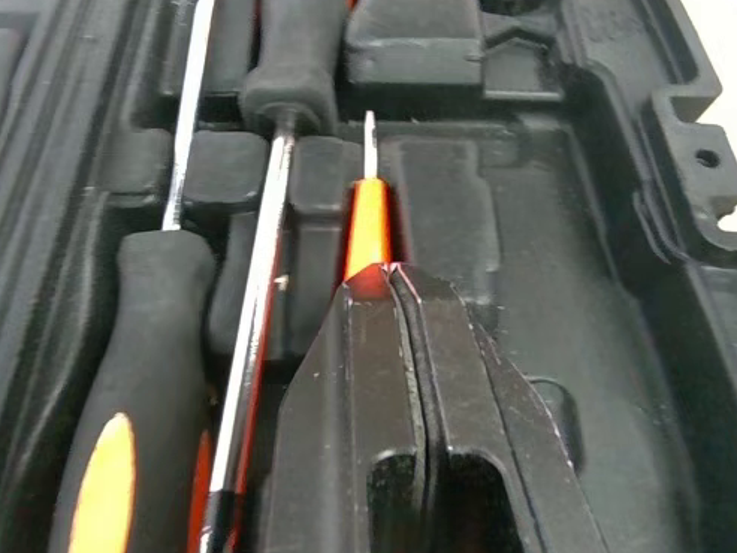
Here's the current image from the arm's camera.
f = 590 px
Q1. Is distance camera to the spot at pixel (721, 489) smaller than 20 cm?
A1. yes

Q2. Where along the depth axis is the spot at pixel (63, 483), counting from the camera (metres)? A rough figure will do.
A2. about 0.09 m

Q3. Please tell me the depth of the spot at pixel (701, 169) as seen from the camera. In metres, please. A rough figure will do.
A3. about 0.12 m

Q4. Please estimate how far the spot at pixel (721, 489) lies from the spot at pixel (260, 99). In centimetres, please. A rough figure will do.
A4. about 12 cm

